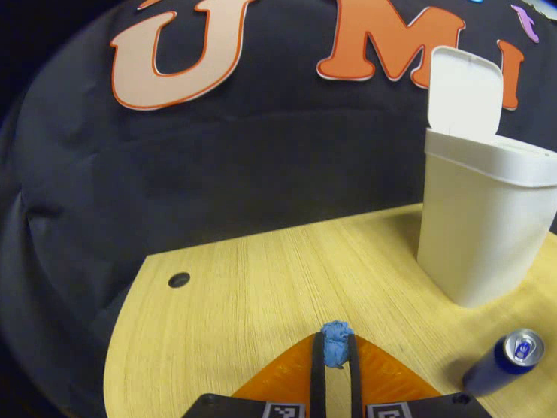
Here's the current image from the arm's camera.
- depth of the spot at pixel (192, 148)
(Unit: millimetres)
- 443 mm
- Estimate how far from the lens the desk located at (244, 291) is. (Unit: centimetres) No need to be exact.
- 45 cm
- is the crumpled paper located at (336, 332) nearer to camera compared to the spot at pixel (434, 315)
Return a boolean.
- true
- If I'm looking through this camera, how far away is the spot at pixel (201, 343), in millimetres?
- 344 mm
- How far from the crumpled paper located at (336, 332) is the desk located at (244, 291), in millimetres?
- 359 mm
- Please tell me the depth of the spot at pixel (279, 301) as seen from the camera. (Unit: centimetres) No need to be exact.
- 42 cm
